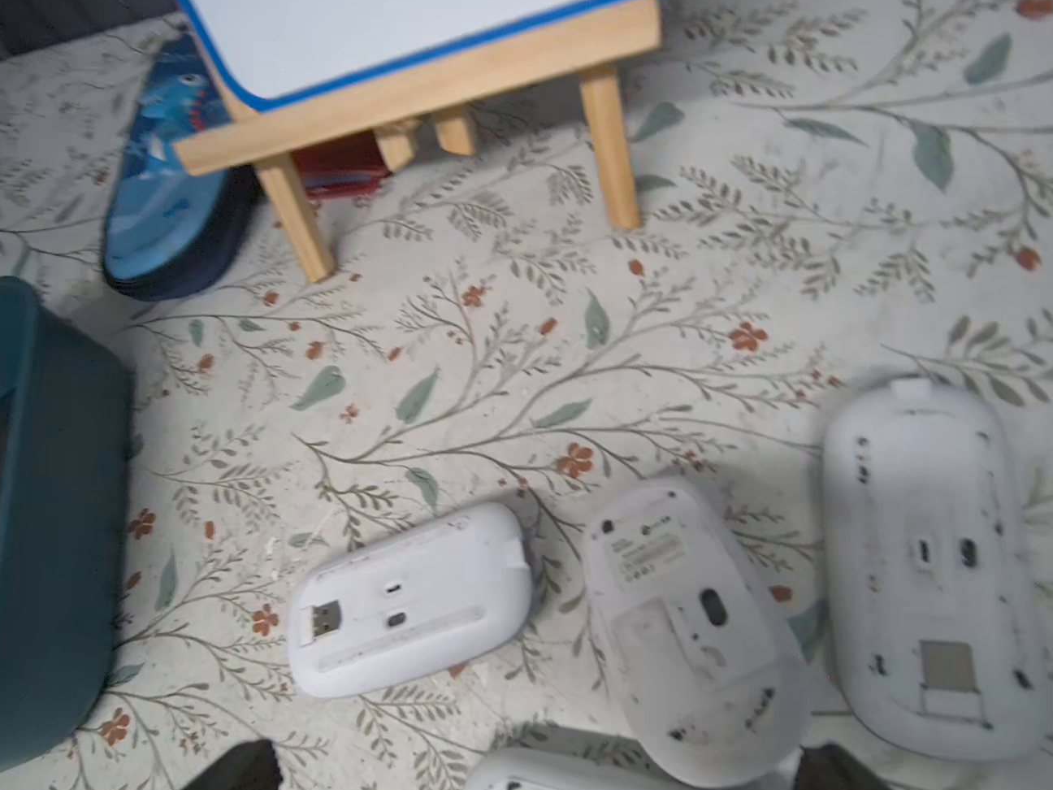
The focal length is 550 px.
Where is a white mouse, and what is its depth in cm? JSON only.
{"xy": [698, 644], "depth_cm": 17.6}
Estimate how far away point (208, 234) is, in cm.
32.4
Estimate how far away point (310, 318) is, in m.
0.316
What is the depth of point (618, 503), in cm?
20.7
